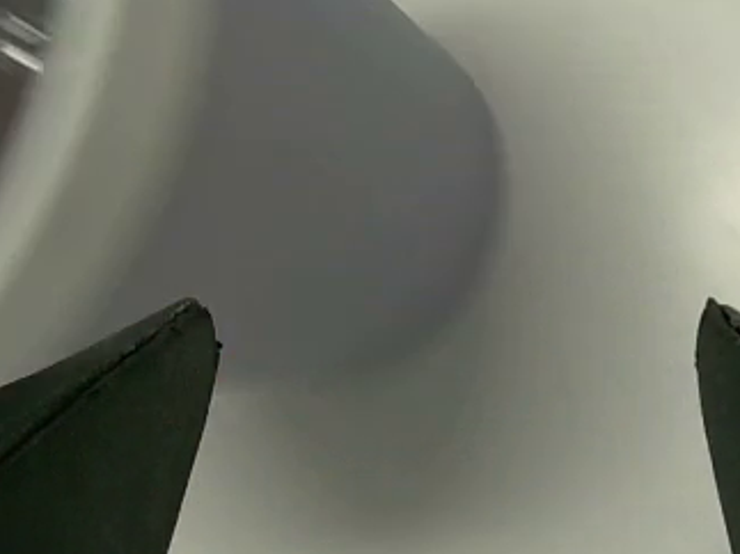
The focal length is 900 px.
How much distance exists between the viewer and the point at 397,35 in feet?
1.16

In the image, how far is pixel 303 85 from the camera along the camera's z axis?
28.8 cm

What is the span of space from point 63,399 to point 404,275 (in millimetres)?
292

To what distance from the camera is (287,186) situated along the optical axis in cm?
29.6

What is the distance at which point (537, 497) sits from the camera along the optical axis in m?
0.40

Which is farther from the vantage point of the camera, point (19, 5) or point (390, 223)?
point (19, 5)

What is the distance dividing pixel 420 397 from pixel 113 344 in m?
0.32

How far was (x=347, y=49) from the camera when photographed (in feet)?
1.01

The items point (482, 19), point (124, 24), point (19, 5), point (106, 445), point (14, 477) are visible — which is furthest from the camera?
point (482, 19)

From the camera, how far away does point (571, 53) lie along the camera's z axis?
0.41 m

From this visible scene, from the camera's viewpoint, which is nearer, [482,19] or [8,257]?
[8,257]

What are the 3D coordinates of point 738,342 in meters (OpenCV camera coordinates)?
(0.052, 0.009, 0.121)

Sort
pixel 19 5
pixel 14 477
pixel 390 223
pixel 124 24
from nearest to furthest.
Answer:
pixel 14 477 < pixel 124 24 < pixel 390 223 < pixel 19 5

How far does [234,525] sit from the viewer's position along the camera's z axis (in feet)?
1.62

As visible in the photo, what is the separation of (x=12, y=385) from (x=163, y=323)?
0.03m

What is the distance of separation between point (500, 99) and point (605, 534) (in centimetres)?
20.8

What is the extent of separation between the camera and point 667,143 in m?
0.39

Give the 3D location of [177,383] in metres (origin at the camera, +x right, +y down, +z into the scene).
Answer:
(-0.028, 0.016, 0.141)

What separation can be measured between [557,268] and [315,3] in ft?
0.59

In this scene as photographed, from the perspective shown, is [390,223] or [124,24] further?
[390,223]

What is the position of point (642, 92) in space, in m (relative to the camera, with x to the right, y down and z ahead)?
(0.124, -0.084, 0.393)

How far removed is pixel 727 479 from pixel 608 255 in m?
0.28

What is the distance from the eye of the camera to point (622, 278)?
1.285 feet
